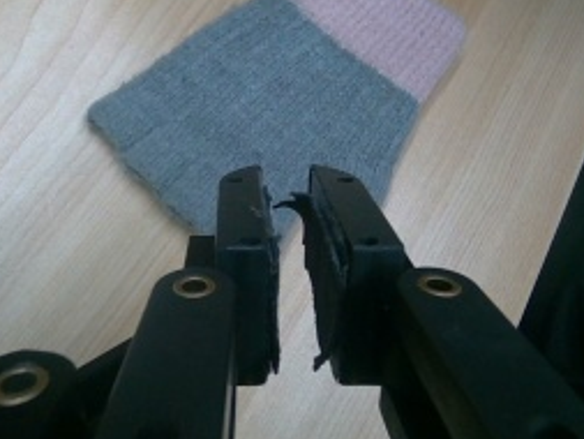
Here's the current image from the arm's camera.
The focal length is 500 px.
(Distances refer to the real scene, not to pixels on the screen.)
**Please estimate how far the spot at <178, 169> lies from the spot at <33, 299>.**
6.9 centimetres

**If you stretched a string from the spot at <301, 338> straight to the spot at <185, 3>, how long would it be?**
15.3 centimetres

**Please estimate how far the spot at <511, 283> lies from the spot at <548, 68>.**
12.1 centimetres

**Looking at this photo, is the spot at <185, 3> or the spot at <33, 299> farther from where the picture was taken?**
the spot at <185, 3>

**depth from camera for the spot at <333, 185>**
10.6 centimetres

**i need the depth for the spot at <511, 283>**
22.5 centimetres

